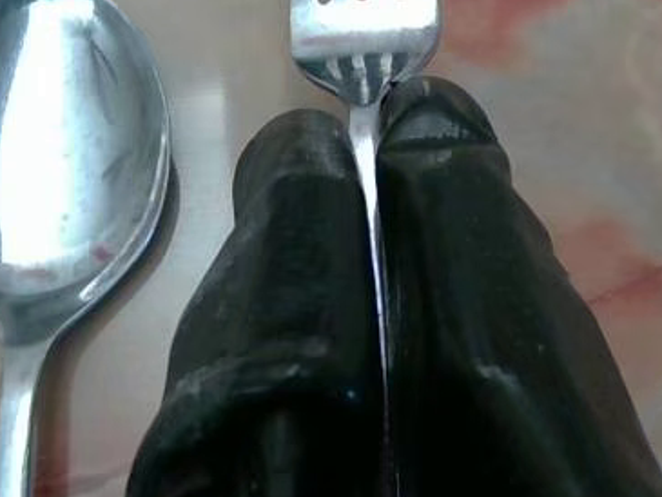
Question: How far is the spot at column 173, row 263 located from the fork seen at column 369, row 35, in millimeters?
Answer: 49 mm

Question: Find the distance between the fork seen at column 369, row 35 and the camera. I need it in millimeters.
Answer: 109 mm

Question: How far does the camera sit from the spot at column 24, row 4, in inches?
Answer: 4.7 in

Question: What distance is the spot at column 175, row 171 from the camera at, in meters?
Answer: 0.129 m

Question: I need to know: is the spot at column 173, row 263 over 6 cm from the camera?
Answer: yes

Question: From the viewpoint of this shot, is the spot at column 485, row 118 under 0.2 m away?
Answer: yes

